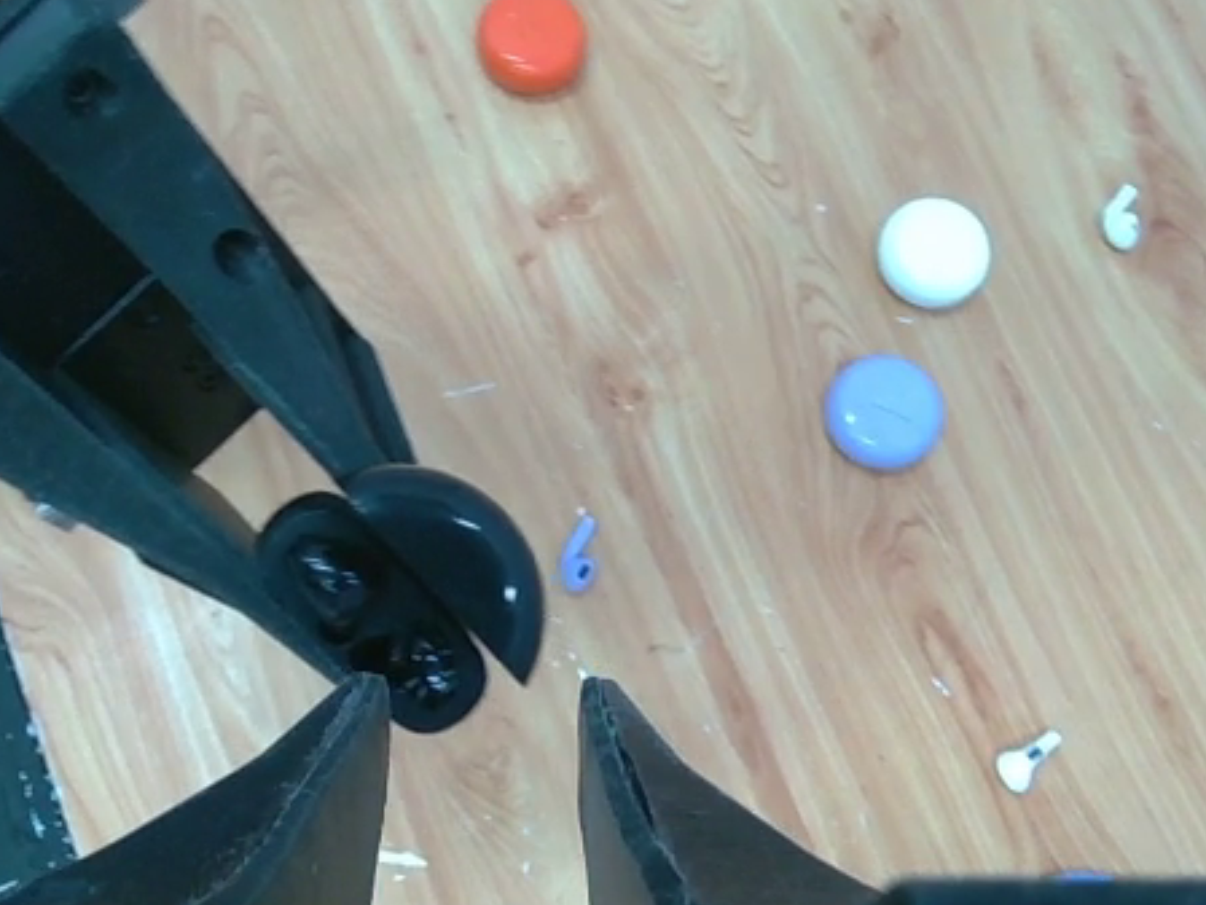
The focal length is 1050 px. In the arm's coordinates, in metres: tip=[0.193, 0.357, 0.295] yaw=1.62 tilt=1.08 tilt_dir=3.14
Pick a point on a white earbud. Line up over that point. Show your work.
White earbud: at (1013, 769)
Going straight down, the gripper lands at: (470, 721)
Offset right in the image ~ 0.236 m
Offset up in the image ~ -0.004 m
Image right, in the arm's axes = (cos(yaw), sin(yaw)) = (cos(1.62), sin(1.62)) = (-0.049, 0.999)
Image up, in the arm's axes = (-sin(yaw), cos(yaw)) = (-0.999, -0.049)
Move = offset right * image right + offset up * image up = 0.236 * (-0.049, 0.999) + (-0.004) * (-0.999, -0.049) = (-0.008, 0.236) m
New position = tip + move = (0.193, 0.357) + (-0.008, 0.236) = (0.185, 0.593) m
Length of the move = sqrt((-0.008)**2 + 0.236**2) = 0.236 m
Lined up before the move (within 0.02 m)? 0.236 >= 0.02, so no
